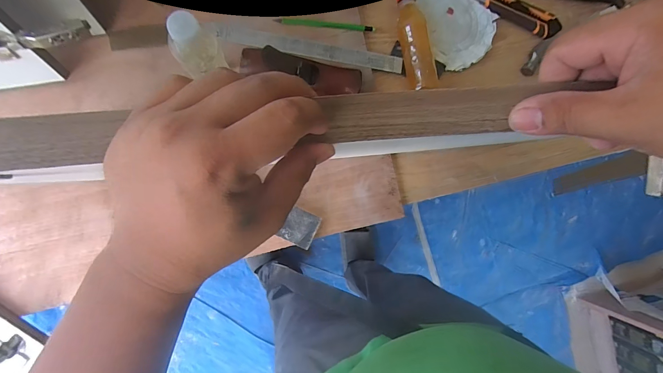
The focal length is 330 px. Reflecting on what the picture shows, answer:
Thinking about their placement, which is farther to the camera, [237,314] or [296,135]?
[237,314]

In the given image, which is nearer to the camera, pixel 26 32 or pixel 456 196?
pixel 26 32

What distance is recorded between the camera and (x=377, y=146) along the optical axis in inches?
23.31

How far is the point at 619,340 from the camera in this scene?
1.207 meters

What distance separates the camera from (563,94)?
183 mm

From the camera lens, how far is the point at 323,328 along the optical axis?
543mm

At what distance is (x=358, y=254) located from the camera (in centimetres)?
114.1

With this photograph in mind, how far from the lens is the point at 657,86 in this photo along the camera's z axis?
147mm

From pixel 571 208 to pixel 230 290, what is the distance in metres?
1.387

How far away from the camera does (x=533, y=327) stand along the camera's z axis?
1.286m

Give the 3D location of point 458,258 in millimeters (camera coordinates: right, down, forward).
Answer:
(496, 281, 1270)

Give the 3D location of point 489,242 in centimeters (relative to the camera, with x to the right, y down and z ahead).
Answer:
(62.4, 22.1, 128.6)

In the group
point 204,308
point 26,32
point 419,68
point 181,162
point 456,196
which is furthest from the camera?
point 456,196

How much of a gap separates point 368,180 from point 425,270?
31.81 inches

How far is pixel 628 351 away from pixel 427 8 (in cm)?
142.2

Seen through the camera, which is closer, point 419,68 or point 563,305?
point 419,68

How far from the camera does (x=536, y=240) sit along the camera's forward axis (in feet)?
4.305

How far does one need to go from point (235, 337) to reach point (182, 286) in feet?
3.665

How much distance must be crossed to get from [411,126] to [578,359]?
1646 millimetres

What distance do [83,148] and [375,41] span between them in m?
0.509

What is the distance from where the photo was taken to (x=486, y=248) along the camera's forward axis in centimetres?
128.2

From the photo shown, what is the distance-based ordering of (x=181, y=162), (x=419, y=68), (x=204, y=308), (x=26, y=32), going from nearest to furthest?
(x=181, y=162), (x=26, y=32), (x=419, y=68), (x=204, y=308)

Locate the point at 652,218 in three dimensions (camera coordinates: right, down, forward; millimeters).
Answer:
(1376, 136, 1393)
